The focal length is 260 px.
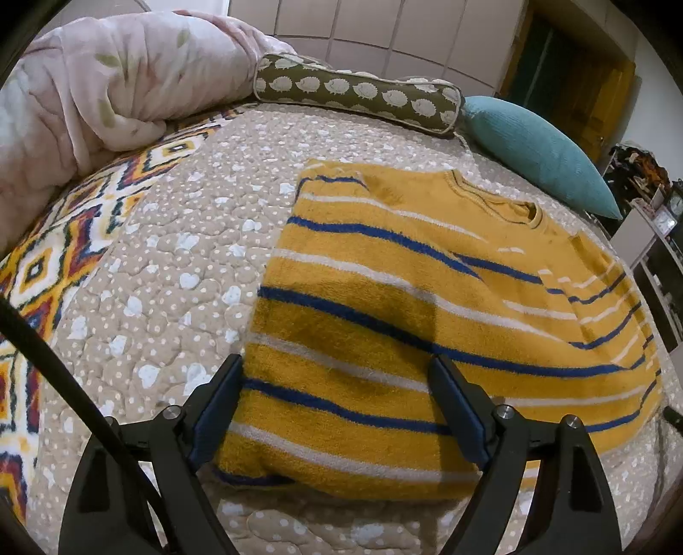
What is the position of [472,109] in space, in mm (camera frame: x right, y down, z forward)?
(245, -321, 351)

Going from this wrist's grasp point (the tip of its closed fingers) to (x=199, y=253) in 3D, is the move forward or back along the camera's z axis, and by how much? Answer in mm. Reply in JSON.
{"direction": "forward", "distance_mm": 23}

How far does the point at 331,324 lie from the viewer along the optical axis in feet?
0.307

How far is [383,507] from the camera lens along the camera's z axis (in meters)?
0.082

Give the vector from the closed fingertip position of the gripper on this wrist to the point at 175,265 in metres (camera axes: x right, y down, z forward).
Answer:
(-0.104, -0.048, 0.013)

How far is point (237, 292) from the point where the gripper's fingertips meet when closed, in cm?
6.5

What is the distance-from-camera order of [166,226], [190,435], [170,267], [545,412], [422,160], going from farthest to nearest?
[422,160] > [166,226] > [170,267] > [545,412] > [190,435]

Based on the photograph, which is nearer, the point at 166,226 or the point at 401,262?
the point at 401,262

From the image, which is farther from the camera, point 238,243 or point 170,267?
point 238,243

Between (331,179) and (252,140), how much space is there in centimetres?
20.2

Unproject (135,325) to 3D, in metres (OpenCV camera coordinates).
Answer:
(-0.114, 0.022, 0.112)

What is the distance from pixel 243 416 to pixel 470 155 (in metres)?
0.514

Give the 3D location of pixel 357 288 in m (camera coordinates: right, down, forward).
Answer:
(0.007, 0.001, 0.097)

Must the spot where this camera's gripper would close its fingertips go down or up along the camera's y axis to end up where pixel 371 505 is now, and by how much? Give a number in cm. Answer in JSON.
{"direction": "down", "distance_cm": 6.0}

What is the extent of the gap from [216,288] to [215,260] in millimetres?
23

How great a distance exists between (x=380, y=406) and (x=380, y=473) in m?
0.026

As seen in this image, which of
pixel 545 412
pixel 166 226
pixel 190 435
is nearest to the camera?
pixel 190 435

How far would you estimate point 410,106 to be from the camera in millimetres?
369

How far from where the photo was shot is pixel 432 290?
0.105m

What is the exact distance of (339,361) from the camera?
0.093 meters

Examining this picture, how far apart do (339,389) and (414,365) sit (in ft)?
0.104

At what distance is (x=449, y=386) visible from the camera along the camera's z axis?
0.084 m

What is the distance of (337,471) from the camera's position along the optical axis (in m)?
0.073

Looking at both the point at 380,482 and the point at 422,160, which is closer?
the point at 380,482

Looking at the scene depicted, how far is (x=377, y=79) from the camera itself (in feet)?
1.186

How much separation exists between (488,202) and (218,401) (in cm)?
31.8

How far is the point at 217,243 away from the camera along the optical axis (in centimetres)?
16.2
